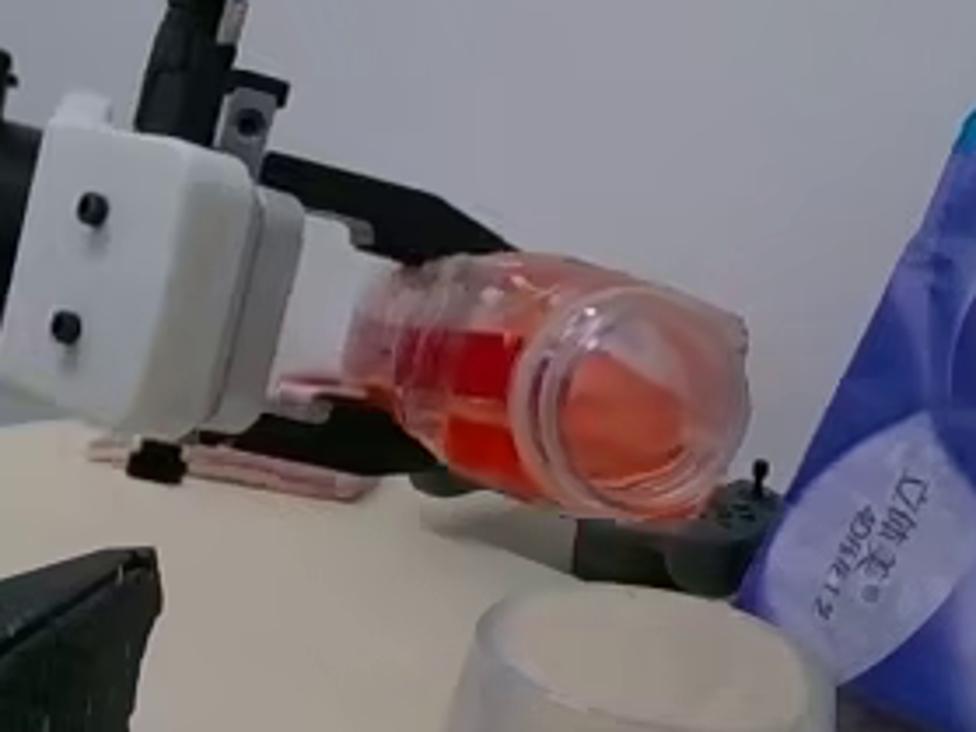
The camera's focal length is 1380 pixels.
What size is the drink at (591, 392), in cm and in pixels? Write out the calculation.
Real size ≈ 8.5 cm
Edge pixels: (350, 322), (743, 437)
Apparent size = √((743 − 350)² + (437 − 322)²) = 409 px
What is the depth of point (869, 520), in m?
0.60
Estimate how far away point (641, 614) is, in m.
0.25
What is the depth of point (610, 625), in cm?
24.5
